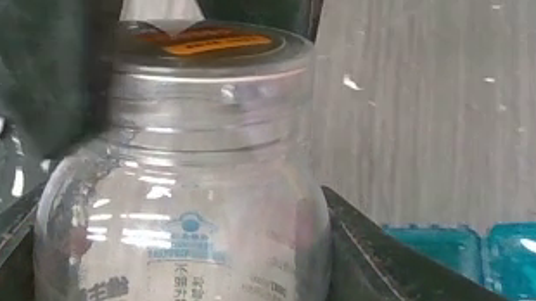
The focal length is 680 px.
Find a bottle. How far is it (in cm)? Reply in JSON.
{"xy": [180, 256], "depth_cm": 9.6}
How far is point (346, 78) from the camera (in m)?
0.302
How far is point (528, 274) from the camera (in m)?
0.235
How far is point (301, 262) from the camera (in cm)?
10.3
